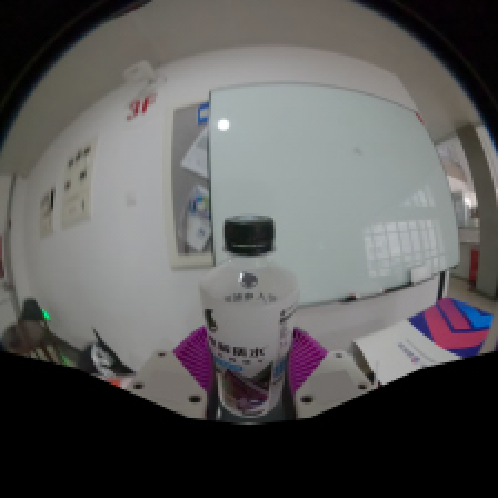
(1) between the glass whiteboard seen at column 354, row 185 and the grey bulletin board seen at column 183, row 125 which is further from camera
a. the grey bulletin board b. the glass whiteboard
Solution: a. the grey bulletin board
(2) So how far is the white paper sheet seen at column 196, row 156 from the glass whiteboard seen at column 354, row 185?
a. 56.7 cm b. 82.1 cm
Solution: b. 82.1 cm
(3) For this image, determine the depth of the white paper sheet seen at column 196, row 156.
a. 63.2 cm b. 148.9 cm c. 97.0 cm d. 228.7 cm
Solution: c. 97.0 cm
